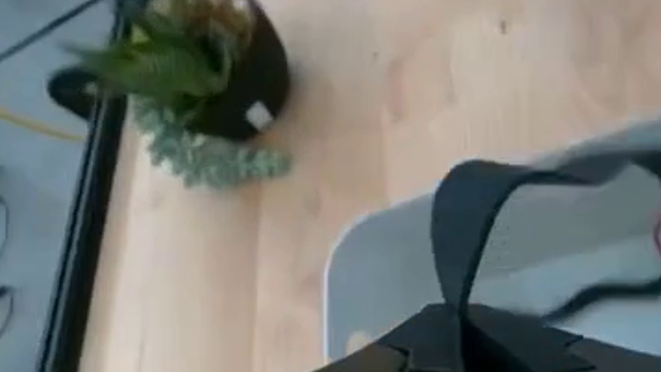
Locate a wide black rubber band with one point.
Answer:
[586, 254]

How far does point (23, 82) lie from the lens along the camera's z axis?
9.569ft

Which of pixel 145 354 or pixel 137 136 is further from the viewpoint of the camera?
pixel 137 136

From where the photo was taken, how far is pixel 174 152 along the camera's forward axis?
0.402 metres

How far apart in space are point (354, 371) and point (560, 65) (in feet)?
0.917

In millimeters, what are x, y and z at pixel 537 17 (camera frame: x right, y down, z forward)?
(115, -93, 328)

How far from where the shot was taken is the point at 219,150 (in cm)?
41.0

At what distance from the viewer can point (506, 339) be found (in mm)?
79

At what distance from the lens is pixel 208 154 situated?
1.341 feet

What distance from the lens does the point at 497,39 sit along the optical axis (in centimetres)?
33.7

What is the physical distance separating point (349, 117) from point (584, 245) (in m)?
0.177

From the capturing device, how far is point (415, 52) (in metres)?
0.370

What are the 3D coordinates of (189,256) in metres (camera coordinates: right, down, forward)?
(-0.093, 0.048, 0.412)

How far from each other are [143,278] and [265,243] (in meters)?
0.109

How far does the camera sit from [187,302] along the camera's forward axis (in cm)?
39.3

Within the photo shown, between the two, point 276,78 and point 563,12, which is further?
point 276,78

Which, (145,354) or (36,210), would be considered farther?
(36,210)

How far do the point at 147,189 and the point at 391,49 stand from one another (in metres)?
0.218
